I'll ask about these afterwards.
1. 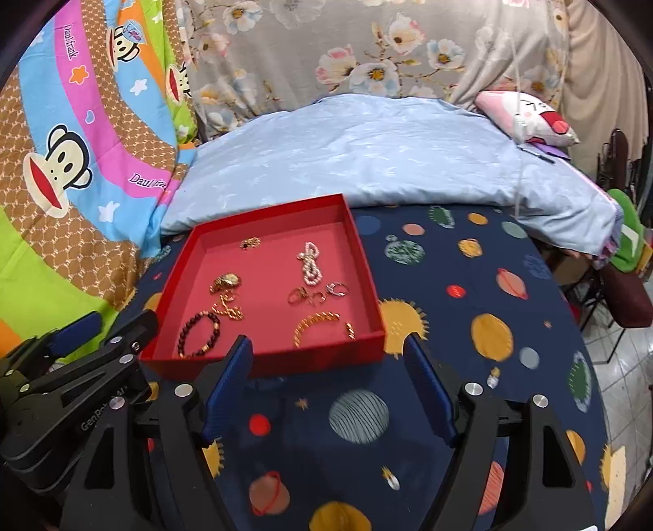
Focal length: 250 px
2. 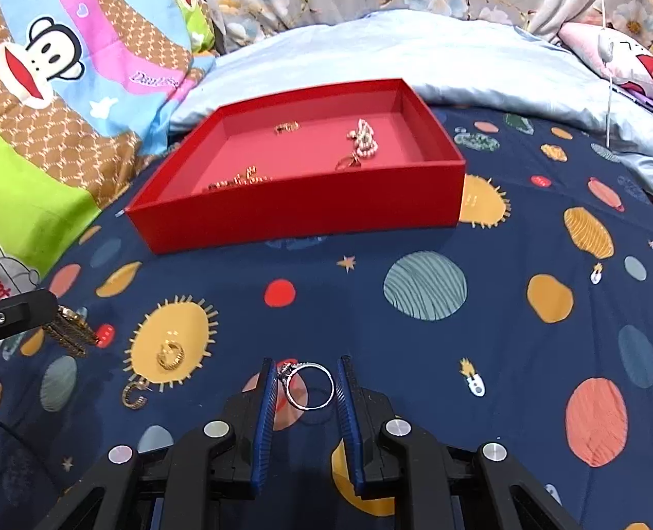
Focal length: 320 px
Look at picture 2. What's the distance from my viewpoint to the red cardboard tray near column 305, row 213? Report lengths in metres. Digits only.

0.205

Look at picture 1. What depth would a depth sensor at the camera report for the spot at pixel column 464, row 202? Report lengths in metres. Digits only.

0.378

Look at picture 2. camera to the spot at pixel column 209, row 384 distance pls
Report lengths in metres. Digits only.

0.156

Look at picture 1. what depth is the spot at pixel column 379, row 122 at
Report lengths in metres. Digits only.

0.712

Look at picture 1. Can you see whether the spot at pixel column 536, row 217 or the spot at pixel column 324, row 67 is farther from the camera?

spot at pixel column 324, row 67

